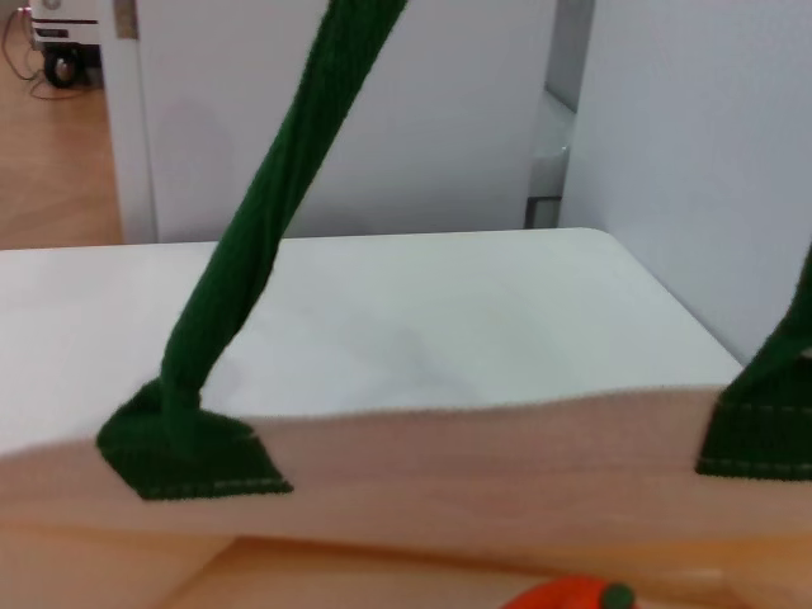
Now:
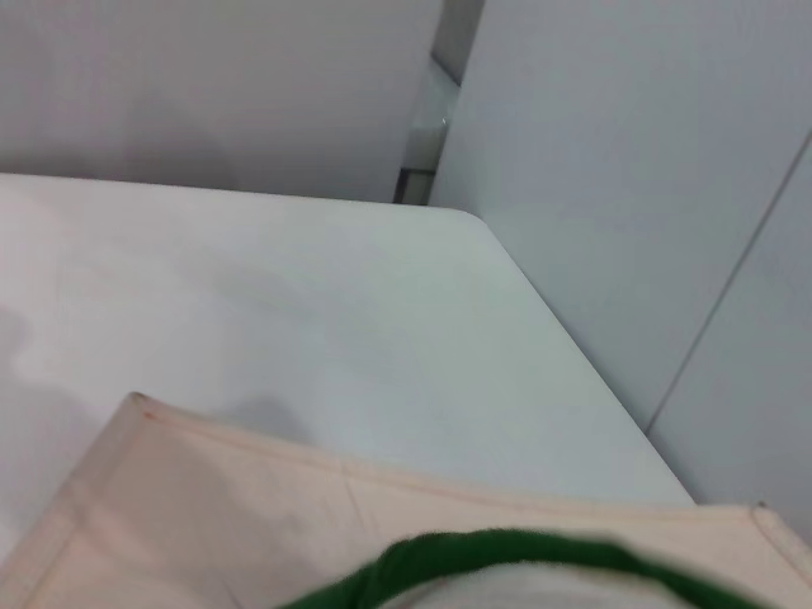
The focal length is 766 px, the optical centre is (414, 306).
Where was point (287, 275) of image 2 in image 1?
[434, 300]
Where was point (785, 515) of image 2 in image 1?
out of view
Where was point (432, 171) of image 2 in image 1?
[558, 196]
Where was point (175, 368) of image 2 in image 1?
[350, 383]
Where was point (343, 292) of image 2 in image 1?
[484, 309]
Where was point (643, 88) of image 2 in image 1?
[746, 85]
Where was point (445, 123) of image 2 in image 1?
[566, 150]
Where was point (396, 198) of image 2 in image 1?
[526, 225]
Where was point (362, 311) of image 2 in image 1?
[503, 324]
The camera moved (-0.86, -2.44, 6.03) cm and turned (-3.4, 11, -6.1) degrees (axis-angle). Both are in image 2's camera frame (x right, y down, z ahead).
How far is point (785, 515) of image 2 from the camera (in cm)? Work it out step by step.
In image 1: out of view, so can't triangulate
Depth ≈ 39.9 cm
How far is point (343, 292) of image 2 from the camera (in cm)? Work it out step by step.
In image 1: (484, 309)
Lens distortion: small
Corrected for the turn = (484, 309) rotated by (3.4, -11, 6.1) degrees = (338, 263)
Shift in y = 263 − 292 = -29 px
Pixels from centre = 263 − 306 = -43 px
Depth = (focal length × move down − pixels from centre × move ahead) / shift = (766 × (-2.44) − (-43) × 6.03) / (-29) = (-1869.04 − (-259.29)) / (-29) = -1609.75 / (-29) = 55.5 cm
